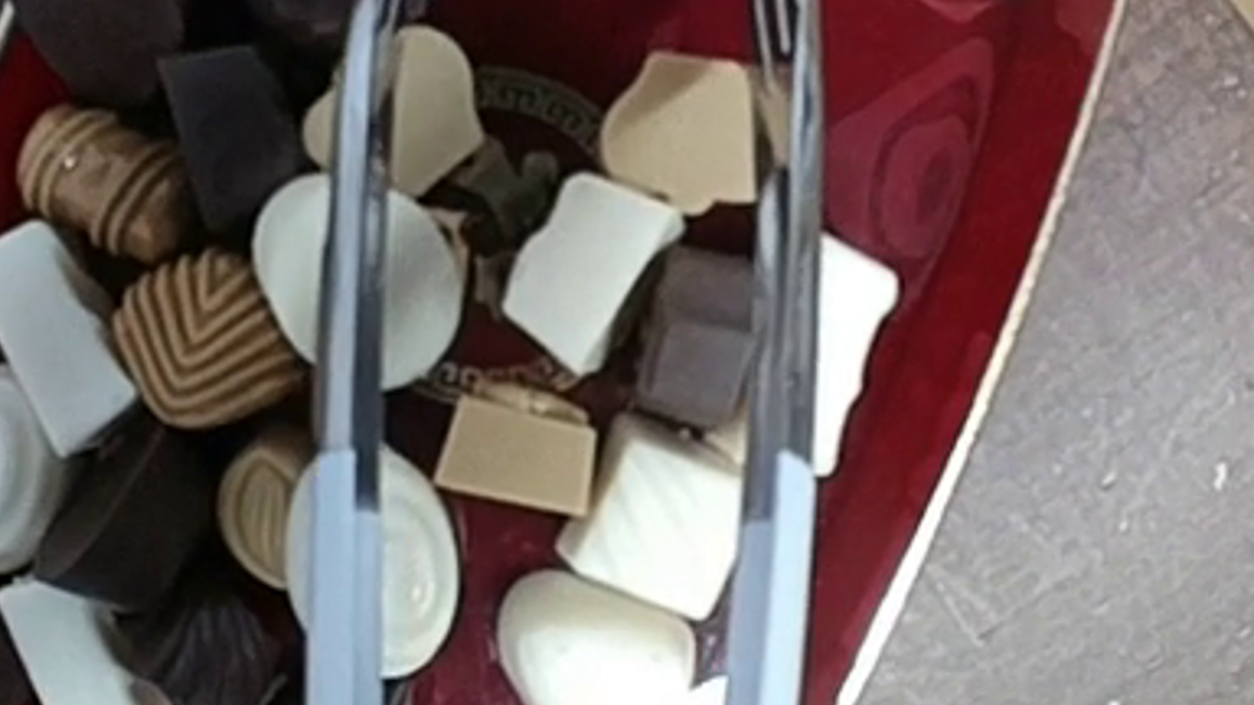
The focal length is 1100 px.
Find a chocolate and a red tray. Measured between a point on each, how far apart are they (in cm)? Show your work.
Chocolate: at (602, 269), depth: about 15.5 cm
Red tray: at (997, 73), depth: about 17.7 cm
Gap across the image: about 7.9 cm
Depth gap = 17.7 - 15.5 = 2.2 cm
Total distance = sqrt(gap across the image^2 + depth gap^2) = sqrt(7.9^2 + 2.2^2) = 8.2 cm
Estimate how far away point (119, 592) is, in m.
0.152
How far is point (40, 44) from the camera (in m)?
0.161
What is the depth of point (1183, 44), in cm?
17.9
